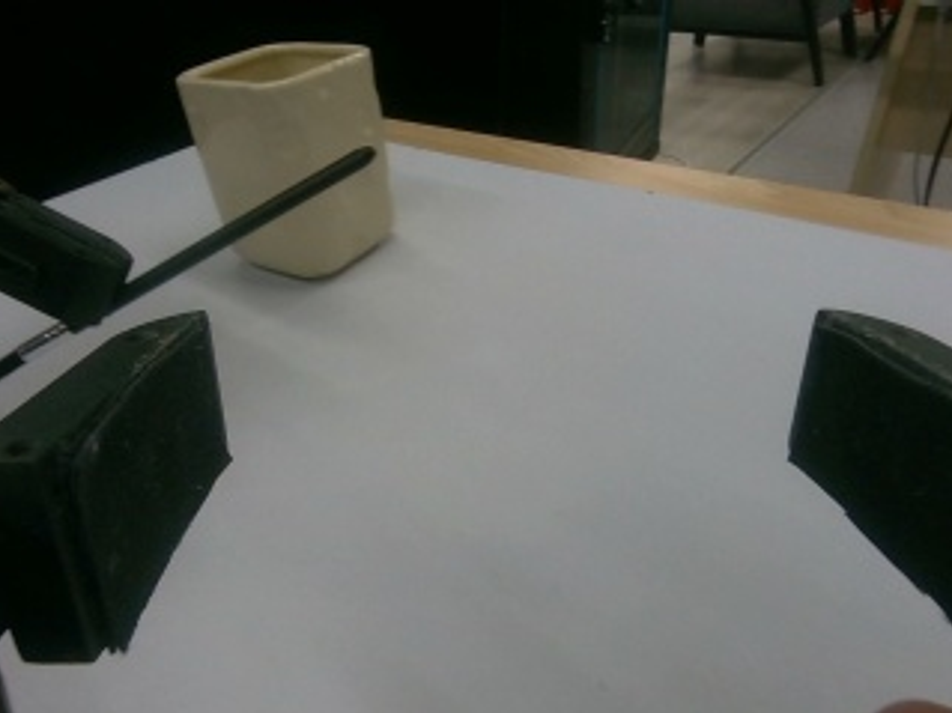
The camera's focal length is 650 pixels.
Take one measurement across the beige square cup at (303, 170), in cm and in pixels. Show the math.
Actual size ≈ 13.8 cm
Edge pixels: (266, 44), (334, 273)
Size in the image = sqrt((334 - 266)^2 + (273 - 44)^2) = 239 px
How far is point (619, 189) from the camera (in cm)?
44.0
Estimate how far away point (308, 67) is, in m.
0.370
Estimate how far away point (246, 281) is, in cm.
37.5
